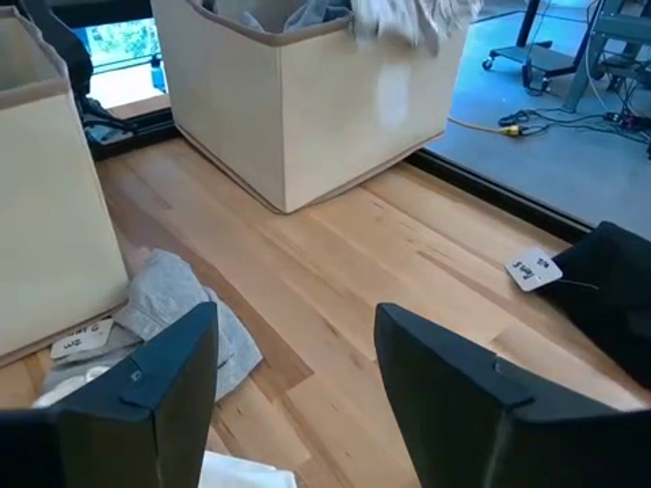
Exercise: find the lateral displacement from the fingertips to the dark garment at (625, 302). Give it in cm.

27.7 cm to the right

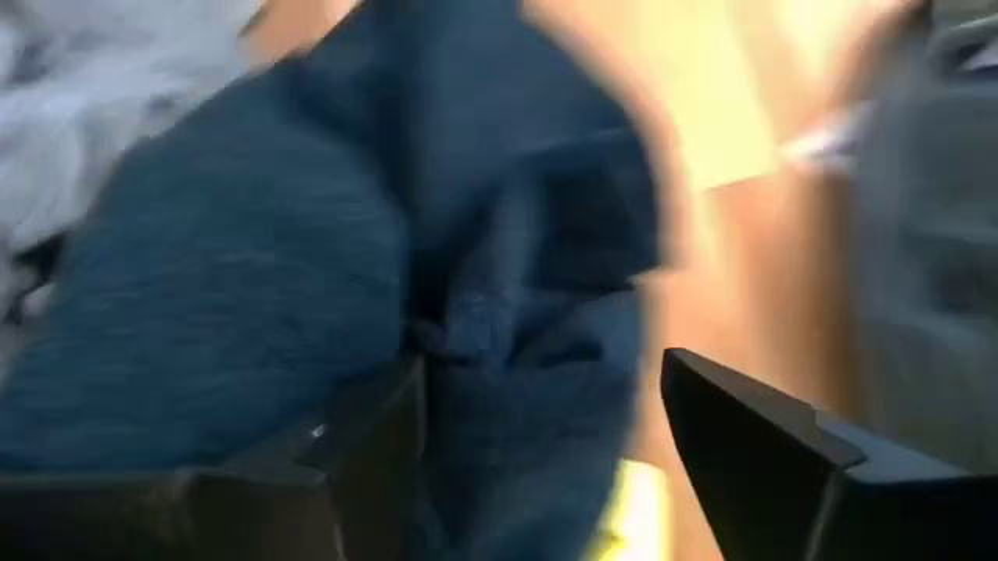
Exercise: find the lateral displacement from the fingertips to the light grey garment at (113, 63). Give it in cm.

15.7 cm to the left

